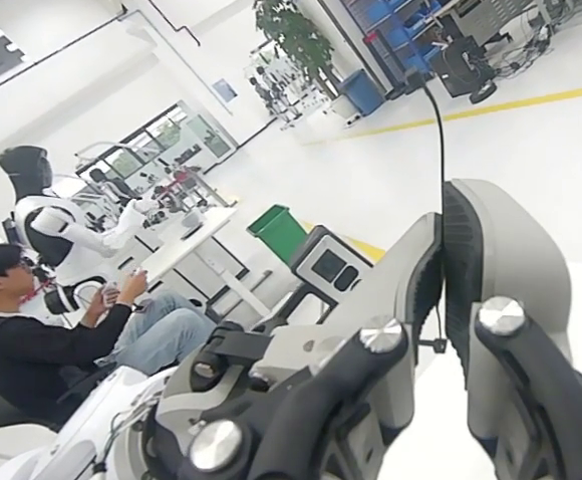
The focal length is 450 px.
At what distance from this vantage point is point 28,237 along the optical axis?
103.66 inches

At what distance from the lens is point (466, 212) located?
104mm

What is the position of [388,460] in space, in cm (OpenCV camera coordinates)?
(10.9, 23.8, 49.1)

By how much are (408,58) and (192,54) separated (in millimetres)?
3207

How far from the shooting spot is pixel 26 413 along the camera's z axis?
2099mm

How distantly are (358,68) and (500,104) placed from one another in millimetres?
2467

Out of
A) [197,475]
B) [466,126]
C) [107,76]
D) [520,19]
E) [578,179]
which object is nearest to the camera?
[197,475]

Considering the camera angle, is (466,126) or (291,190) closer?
(466,126)

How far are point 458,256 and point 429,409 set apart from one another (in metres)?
0.448

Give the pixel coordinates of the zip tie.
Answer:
(442, 161)

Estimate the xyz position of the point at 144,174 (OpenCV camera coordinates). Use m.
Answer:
(-1.595, -0.818, 6.170)

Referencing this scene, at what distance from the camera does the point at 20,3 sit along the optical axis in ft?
20.425

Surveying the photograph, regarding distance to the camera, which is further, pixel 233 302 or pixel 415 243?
pixel 233 302

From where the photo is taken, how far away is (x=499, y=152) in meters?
2.350

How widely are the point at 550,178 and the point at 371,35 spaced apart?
352.1 cm

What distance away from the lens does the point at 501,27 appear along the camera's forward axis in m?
3.539

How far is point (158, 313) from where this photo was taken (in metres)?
2.456

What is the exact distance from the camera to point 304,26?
16.846 ft
